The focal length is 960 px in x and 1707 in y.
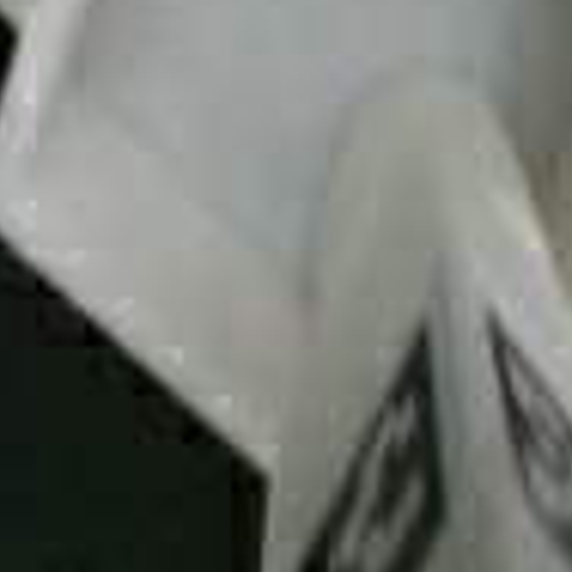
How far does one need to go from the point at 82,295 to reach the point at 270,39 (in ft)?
0.116

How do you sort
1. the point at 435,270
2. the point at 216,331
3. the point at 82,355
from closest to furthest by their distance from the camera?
the point at 435,270
the point at 216,331
the point at 82,355

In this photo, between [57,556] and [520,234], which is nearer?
[520,234]

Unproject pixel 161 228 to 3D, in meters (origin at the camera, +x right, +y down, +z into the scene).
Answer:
(-0.016, -0.004, 0.130)

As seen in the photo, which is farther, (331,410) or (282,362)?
(282,362)

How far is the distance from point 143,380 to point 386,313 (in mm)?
57

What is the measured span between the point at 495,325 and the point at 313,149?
53 mm

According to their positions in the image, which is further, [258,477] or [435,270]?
[258,477]

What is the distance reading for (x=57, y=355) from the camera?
15.1 cm

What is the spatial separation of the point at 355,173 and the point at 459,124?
0.015 metres

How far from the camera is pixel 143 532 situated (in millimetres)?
157

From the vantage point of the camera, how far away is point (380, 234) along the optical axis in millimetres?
114

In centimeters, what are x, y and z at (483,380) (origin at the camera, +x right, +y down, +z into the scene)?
(1.7, 0.5, 8.4)

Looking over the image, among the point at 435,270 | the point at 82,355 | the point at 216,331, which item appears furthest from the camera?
the point at 82,355

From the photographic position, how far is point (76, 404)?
15.3 cm

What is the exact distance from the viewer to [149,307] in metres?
0.119

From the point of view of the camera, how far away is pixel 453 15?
13.5 centimetres

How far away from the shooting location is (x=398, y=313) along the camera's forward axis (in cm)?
10.1

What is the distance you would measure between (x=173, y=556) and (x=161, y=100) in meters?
0.043

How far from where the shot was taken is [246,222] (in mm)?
143

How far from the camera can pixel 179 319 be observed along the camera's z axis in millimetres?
121

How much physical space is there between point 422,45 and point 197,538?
0.057 m

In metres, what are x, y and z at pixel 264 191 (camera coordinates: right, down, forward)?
(-0.003, -0.008, 0.143)
